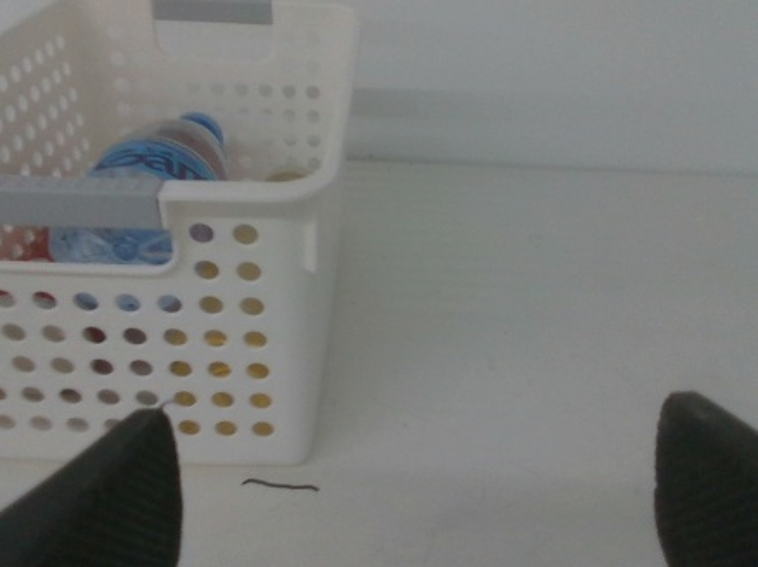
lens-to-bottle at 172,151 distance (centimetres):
35.9
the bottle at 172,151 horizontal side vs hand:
left
